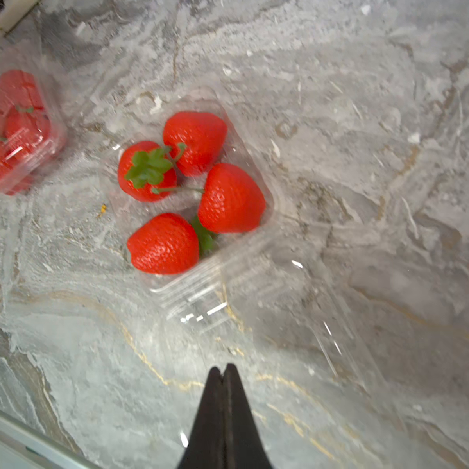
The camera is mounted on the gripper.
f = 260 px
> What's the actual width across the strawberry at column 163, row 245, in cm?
Around 4.3 centimetres
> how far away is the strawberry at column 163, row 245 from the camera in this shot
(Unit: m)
Around 0.160 metres
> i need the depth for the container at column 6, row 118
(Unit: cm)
Around 21.7 centimetres
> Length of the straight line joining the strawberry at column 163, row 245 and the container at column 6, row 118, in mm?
Around 181 millimetres
